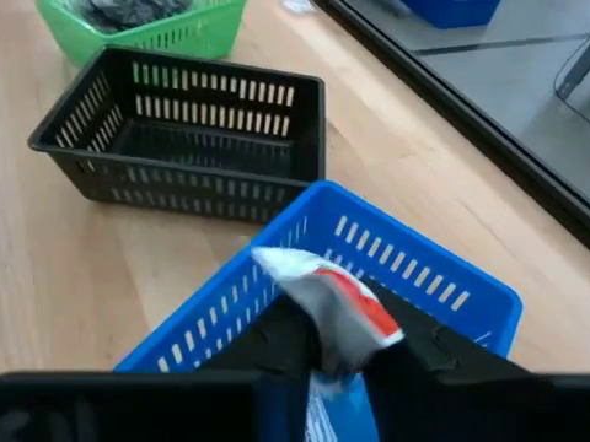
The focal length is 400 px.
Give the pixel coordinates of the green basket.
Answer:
(137, 19)

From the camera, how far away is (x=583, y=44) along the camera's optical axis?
280.0 centimetres

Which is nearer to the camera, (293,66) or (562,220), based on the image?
(562,220)

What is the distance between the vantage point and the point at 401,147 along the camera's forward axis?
0.34 meters

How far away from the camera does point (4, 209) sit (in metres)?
0.23

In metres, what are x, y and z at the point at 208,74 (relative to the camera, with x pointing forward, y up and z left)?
(0.279, 0.103, 0.061)

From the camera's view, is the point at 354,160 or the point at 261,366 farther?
the point at 354,160

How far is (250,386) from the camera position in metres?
0.03

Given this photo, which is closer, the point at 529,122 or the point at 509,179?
the point at 509,179

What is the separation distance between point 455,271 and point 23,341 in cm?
20.9

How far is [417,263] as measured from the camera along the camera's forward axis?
0.660 feet

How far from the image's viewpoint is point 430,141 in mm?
348

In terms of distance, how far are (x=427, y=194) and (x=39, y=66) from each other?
1.096ft

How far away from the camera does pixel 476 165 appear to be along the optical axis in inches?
13.19

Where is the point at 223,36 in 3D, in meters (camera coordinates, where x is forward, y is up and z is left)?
(0.362, 0.169, 0.066)

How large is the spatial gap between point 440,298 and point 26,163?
269mm

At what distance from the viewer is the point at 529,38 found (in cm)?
270.2

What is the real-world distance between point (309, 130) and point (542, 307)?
18.7cm
